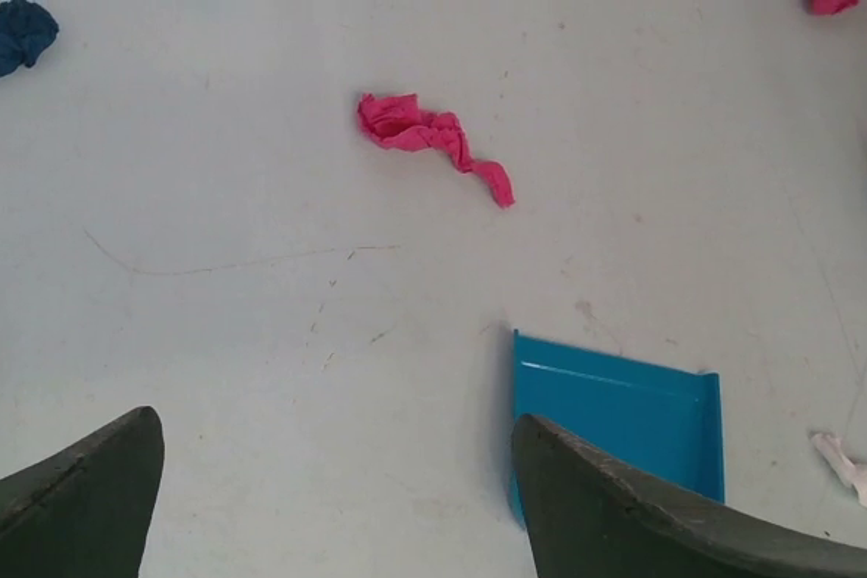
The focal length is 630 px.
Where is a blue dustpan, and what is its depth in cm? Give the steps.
Pixel: (638, 408)
Endpoints: (514, 394), (721, 439)
Size in the image = sqrt((721 - 514)**2 + (439 - 394)**2) = 212 px
Real size ~ 11.7 cm
Depth = focal length * real size / size in the image = 630 * 11.7 / 212 = 34.8 cm
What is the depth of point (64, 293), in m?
0.316
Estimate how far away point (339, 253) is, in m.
0.344
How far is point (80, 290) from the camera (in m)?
0.318
